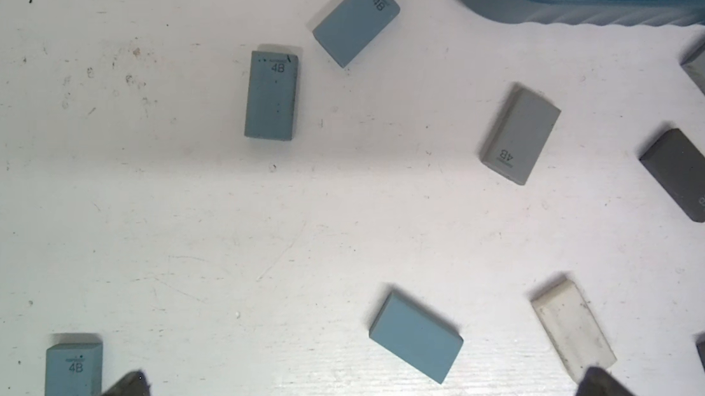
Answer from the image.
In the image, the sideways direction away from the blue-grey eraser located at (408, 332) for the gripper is left.
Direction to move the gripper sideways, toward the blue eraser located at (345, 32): left.
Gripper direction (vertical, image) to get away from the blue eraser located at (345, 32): down.
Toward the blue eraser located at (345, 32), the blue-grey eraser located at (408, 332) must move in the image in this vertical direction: up.
